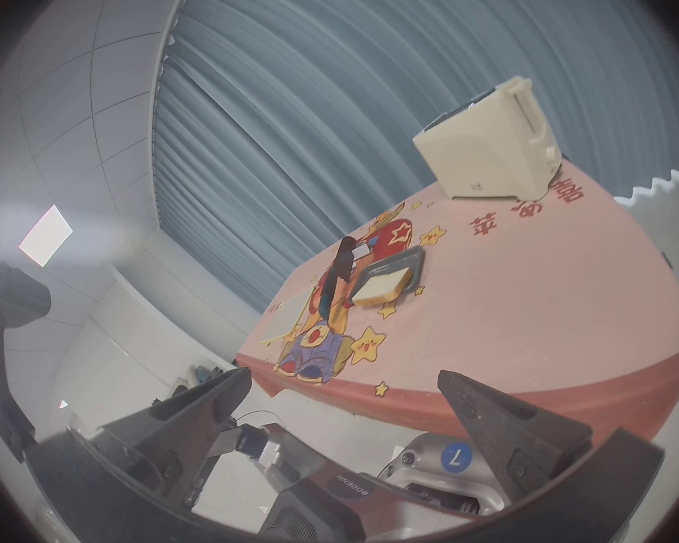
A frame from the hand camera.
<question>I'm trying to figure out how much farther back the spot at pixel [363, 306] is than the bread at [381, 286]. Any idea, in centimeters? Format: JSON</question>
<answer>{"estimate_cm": 5.0}</answer>
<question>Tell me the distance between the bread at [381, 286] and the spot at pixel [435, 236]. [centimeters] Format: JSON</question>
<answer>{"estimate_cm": 14.8}</answer>
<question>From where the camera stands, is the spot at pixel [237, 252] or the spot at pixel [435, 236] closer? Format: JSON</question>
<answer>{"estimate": "spot at pixel [435, 236]"}</answer>
